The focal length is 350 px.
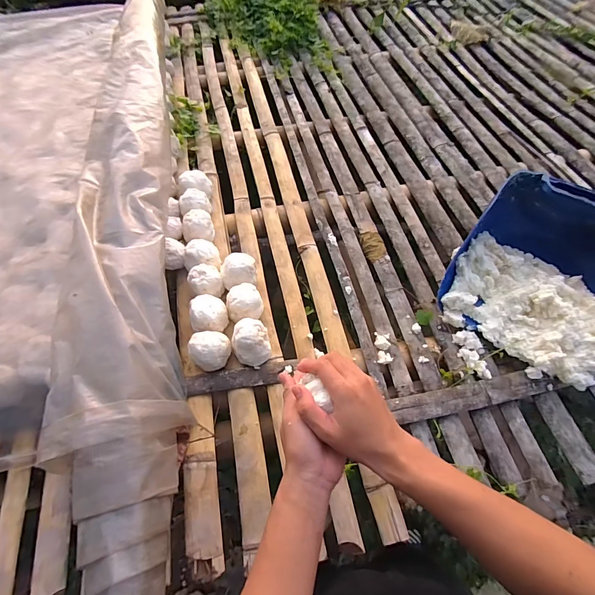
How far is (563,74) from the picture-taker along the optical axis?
1.15 meters

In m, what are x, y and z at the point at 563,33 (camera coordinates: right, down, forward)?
(0.981, -0.974, 1.301)

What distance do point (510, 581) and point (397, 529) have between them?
206mm

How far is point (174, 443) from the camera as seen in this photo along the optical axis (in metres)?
0.54

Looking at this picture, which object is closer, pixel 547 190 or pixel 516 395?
pixel 516 395

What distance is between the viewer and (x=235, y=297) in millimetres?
652

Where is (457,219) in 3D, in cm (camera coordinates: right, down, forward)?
(37.9, -18.4, 83.5)

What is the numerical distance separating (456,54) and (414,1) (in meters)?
0.44

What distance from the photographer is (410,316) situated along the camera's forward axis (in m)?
0.70

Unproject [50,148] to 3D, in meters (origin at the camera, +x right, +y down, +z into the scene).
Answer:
(-0.633, -0.382, 0.904)

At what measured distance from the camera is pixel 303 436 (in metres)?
0.40

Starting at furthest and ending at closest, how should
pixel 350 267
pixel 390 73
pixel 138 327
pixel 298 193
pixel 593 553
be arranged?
pixel 390 73 → pixel 298 193 → pixel 350 267 → pixel 138 327 → pixel 593 553

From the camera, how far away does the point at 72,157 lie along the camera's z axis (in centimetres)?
88.2

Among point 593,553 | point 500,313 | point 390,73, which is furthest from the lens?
point 390,73

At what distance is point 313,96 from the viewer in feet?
3.77

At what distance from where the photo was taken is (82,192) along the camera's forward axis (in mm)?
718

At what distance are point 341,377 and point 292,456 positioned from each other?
4.03 inches

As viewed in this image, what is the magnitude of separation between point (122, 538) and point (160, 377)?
0.690 feet

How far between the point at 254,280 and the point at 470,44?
4.242ft

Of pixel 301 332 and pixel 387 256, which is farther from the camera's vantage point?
pixel 387 256

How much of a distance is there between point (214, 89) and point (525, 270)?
1087 mm

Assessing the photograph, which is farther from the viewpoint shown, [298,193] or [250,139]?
[250,139]

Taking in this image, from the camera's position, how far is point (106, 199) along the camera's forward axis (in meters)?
0.72
